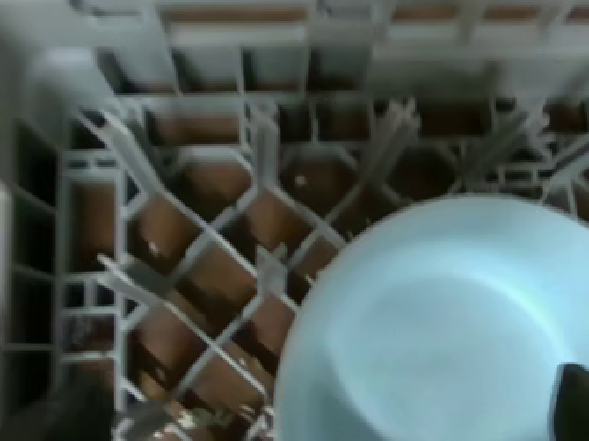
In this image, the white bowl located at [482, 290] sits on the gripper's right.
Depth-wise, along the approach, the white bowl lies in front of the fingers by 89 mm.
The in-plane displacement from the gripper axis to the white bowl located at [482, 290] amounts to 49 mm right and 32 mm down.
